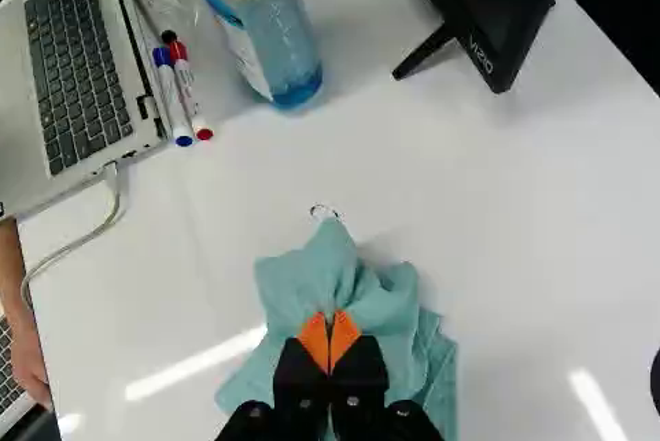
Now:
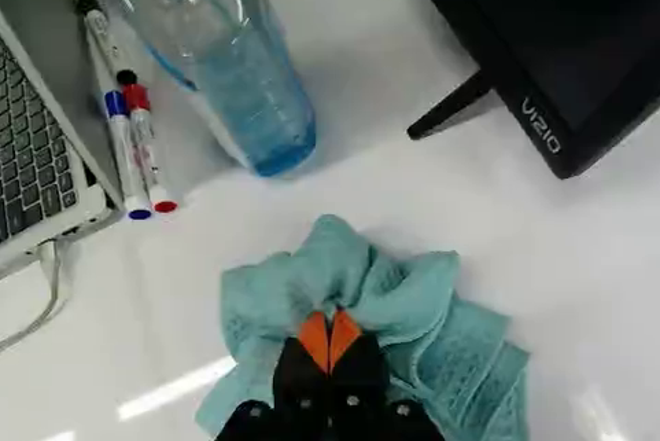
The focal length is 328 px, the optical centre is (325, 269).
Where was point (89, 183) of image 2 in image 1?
[143, 117]
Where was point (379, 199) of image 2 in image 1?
[370, 124]
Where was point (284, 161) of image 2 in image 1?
[298, 95]
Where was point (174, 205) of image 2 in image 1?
[212, 133]
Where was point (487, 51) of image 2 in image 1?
[446, 4]
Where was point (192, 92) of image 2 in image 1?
[238, 29]
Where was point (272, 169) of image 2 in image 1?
[288, 101]
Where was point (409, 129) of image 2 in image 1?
[394, 71]
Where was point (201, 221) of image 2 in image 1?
[231, 146]
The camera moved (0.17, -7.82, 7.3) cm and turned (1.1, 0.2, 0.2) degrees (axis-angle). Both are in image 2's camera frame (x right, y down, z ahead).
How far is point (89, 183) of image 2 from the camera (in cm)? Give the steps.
In image 1: (143, 117)
Lens distortion: small
Without the rotation = (143, 117) rotated by (-1.1, -0.2, -0.2) degrees = (143, 125)
Parallax in y = 125 - 183 = -58 px
Pixels from centre = 125 - 269 = -144 px
Depth = (focal length * move down - pixels from centre * move ahead) / parallax = (328 * (-7.82) - (-144) * 7.3) / (-58) = (-2564.96 - (-1051.2)) / (-58) = -1513.76 / (-58) = 26.1 cm
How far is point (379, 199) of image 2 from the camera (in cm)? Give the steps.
In image 1: (370, 124)
Lens distortion: small
Without the rotation = (370, 124) rotated by (-1.1, -0.2, -0.2) degrees = (368, 131)
Parallax in y = 131 - 199 = -68 px
Pixels from centre = 131 - 269 = -138 px
Depth = (focal length * move down - pixels from centre * move ahead) / parallax = (328 * (-7.82) - (-138) * 7.3) / (-68) = (-2564.96 - (-1007.4)) / (-68) = -1557.56 / (-68) = 22.9 cm
